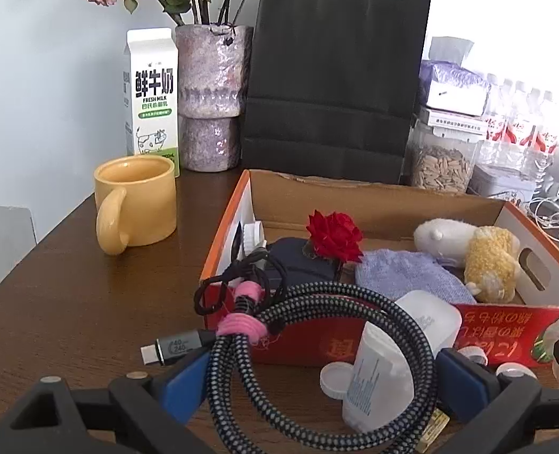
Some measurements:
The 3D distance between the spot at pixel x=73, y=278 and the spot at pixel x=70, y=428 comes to 0.34 meters.
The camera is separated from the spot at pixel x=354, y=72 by 0.55 meters.
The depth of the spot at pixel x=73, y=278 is 0.36 meters.
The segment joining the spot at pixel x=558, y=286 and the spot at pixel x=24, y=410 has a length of 0.41 meters.
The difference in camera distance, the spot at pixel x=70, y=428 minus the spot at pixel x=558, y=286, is -0.24 meters.
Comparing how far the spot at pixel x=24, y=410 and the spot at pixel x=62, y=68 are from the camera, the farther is the spot at pixel x=62, y=68.
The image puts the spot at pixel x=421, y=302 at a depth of 0.23 meters.
